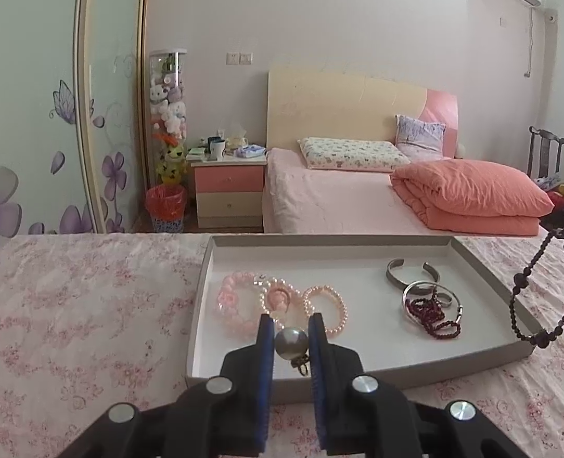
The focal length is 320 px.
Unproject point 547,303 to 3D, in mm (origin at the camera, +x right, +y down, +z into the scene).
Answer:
(352, 94, 308)

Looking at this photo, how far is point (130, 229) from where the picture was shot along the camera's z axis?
6.235 ft

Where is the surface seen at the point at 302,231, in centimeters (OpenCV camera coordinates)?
(7.2, 0.7, 114.6)

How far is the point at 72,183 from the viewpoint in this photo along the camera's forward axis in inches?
46.84

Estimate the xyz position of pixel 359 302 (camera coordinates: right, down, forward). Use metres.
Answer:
(0.080, 0.075, 0.318)

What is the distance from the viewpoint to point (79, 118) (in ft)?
3.900

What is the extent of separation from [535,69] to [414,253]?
318.9 cm

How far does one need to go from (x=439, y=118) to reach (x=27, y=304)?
2557mm

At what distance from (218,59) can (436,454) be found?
7.481ft

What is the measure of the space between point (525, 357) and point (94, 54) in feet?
5.916

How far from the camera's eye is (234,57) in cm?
193.8

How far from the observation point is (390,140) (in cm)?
219.3

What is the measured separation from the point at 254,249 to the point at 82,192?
1.300m

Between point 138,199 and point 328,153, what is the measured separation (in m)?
1.291

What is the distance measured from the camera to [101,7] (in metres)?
1.131

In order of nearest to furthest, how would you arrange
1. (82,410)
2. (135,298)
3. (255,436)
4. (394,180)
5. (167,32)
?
(255,436) < (82,410) < (135,298) < (394,180) < (167,32)

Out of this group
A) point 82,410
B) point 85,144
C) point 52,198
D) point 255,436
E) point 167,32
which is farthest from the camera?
point 167,32

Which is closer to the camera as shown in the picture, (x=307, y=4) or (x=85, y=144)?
(x=85, y=144)

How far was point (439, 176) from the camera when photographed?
3.855 ft

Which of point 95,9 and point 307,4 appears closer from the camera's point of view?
point 95,9

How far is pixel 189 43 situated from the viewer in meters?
1.856

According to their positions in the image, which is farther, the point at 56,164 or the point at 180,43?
the point at 180,43

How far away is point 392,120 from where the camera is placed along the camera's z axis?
2.141 m
